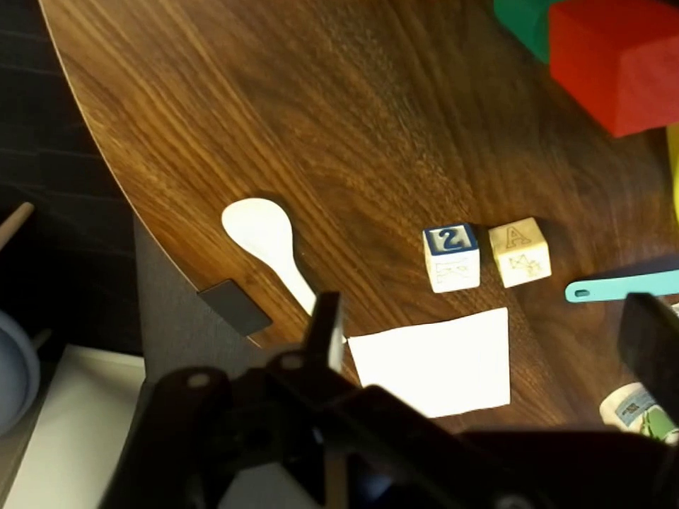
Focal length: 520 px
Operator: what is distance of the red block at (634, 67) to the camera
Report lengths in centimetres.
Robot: 14.9 centimetres.
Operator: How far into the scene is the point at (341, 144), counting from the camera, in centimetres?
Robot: 29.4 centimetres.
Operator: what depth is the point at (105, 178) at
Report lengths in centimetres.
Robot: 142.5 centimetres.
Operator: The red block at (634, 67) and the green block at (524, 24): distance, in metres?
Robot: 0.085 metres.
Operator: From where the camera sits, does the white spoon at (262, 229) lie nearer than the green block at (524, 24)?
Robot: No.
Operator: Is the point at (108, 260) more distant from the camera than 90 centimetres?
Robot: Yes.
